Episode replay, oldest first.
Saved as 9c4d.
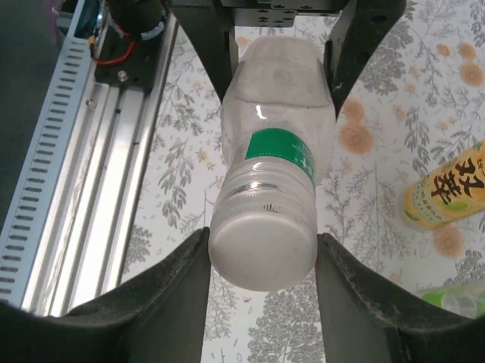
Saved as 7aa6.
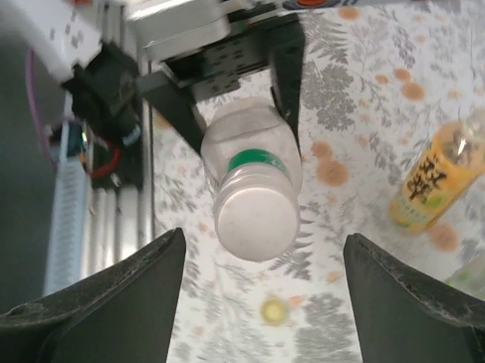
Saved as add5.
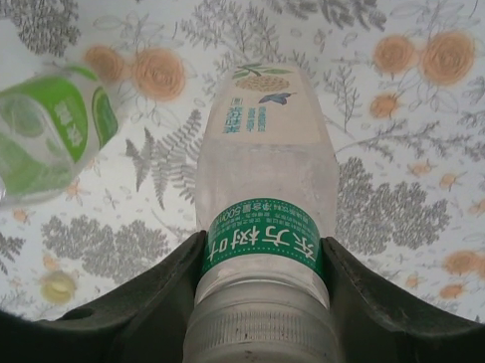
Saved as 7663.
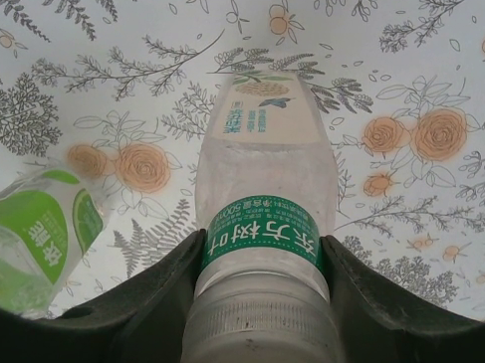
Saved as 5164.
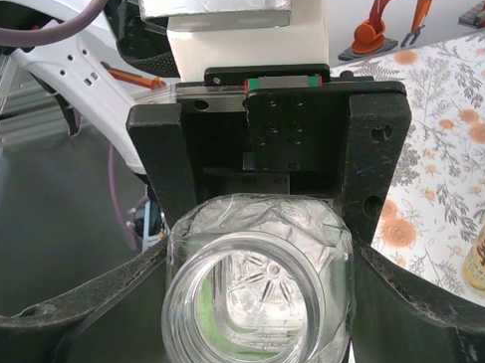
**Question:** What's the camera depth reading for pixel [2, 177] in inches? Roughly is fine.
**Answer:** 32 inches.

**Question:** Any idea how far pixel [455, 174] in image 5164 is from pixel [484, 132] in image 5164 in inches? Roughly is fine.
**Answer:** 4 inches.

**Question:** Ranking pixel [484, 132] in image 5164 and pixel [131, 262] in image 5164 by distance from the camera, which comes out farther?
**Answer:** Pixel [484, 132] in image 5164.

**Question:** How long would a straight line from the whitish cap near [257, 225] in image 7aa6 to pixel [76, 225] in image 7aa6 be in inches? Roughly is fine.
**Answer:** 17 inches.

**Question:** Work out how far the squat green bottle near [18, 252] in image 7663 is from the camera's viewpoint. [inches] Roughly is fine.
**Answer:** 8 inches.

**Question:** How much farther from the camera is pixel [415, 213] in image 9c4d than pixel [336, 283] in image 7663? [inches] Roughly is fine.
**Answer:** 13 inches.

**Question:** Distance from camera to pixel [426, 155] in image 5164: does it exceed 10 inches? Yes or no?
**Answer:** Yes.

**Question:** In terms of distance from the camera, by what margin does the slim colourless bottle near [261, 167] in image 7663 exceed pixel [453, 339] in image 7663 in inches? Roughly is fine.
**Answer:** 4 inches.

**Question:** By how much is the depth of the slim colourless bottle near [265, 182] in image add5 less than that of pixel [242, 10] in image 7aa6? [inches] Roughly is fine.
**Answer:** 3 inches.

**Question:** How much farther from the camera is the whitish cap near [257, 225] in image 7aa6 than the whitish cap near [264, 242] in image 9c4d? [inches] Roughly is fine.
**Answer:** 2 inches.

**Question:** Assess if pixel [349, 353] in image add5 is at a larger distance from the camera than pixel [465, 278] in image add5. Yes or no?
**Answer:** No.

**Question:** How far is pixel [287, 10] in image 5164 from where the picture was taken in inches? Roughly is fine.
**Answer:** 4 inches.

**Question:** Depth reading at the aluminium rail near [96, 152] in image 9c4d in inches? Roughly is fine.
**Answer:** 19 inches.

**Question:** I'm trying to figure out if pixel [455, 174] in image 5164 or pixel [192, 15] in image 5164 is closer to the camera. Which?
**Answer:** Pixel [192, 15] in image 5164.

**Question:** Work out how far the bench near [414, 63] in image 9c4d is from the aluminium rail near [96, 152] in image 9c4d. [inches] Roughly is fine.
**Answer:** 18 inches.

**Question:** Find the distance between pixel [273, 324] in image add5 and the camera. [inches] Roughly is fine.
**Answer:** 4 inches.

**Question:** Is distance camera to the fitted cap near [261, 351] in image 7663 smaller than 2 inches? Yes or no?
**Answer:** No.

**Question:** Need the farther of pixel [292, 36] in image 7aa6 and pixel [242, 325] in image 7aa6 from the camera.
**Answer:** Pixel [242, 325] in image 7aa6.

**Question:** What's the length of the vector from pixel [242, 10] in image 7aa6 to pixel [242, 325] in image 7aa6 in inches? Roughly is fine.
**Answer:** 14 inches.

